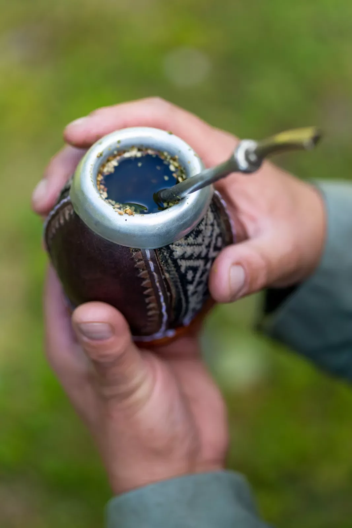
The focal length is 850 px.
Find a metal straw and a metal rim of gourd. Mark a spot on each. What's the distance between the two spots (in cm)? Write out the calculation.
Metal straw: pixel (244, 160), depth: about 42.3 cm
Metal rim of gourd: pixel (138, 224), depth: about 45.9 cm
Offset across the image: about 6.2 cm
Depth offset = 45.9 - 42.3 = 3.6 cm
Total distance = sqrt(offset across the image^2 + depth offset^2) = sqrt(6.2^2 + 3.6^2) = 7.2 cm
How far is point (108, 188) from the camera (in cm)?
48.6
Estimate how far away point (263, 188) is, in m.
0.582
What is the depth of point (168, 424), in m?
0.534
